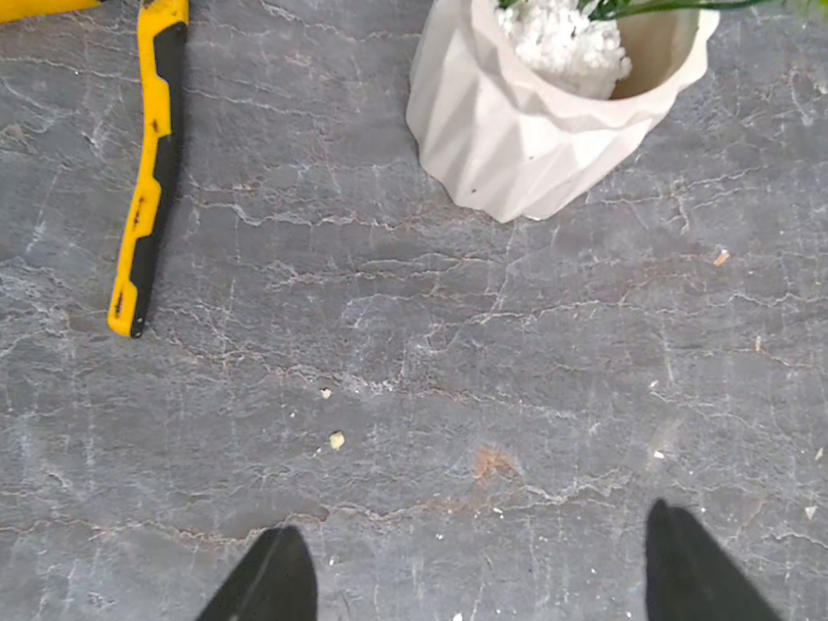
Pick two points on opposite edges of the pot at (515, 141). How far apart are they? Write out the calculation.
Physical size ≈ 8.5 cm
Opposite edges: (428, 17), (642, 139)
Apparent size = √((642 − 428)² + (139 − 17)²) = 246 px
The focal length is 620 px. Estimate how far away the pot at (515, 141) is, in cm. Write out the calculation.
Distance = focal length × physical size / apparent size = 620 × 8.5 / 246 = 21.4 cm
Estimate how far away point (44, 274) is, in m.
0.234
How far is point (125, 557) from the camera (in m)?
0.220
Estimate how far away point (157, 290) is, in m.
0.245
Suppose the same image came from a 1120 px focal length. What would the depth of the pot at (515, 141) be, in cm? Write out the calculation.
Distance = focal length × physical size / apparent size = 1120 × 8.5 / 246 = 38.7 cm
